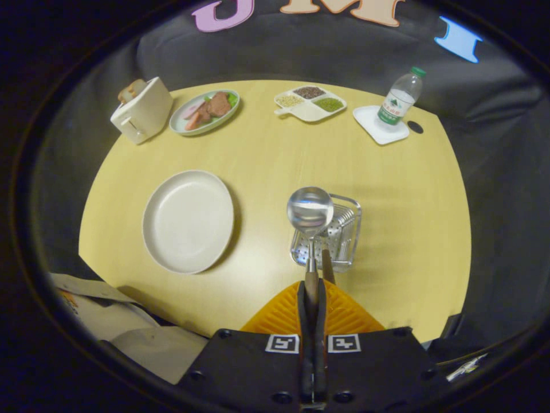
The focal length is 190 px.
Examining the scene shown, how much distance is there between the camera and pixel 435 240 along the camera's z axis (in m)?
0.273

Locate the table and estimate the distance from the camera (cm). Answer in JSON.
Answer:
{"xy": [277, 155], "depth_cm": 38.4}

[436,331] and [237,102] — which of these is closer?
[436,331]

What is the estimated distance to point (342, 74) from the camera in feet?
1.523

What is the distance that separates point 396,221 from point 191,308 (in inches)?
17.87

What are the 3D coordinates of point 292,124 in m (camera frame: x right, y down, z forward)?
(0.033, -0.226, 0.413)

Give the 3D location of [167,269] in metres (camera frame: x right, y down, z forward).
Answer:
(-0.217, 0.131, 0.301)

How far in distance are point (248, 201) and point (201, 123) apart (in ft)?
0.975

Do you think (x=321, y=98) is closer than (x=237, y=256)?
No

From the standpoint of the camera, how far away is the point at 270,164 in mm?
377

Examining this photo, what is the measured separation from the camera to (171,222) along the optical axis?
35.1 centimetres

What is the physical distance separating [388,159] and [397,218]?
0.518 ft

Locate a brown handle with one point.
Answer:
(327, 265)

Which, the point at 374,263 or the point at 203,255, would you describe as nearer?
the point at 374,263

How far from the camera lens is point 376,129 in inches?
14.75

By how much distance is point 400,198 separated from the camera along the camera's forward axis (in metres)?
0.315

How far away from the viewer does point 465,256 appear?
0.794 feet

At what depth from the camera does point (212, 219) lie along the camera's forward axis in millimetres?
343

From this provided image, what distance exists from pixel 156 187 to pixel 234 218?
0.247 meters
